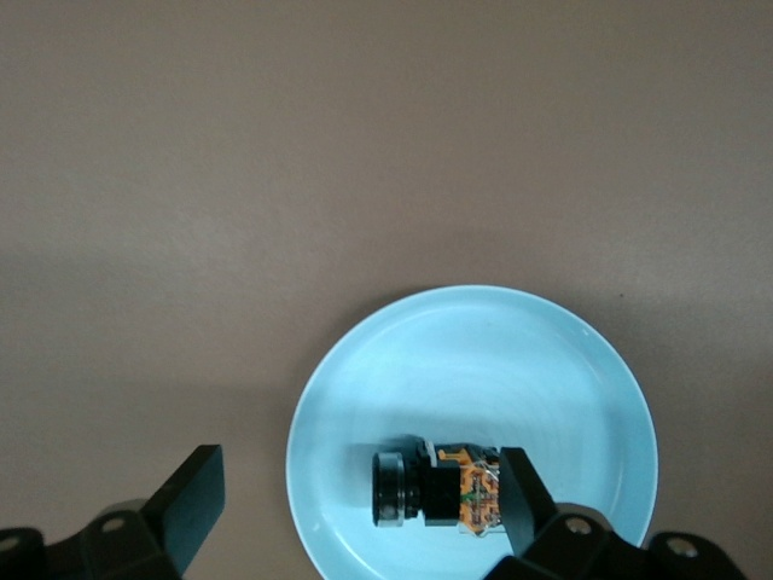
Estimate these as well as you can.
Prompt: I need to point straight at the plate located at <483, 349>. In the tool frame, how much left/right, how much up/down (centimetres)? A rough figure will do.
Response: 6 cm right, 3 cm up.

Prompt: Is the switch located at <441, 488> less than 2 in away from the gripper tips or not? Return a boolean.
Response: False

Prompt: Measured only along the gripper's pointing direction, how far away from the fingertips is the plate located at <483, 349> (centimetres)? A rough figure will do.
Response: About 8 cm.

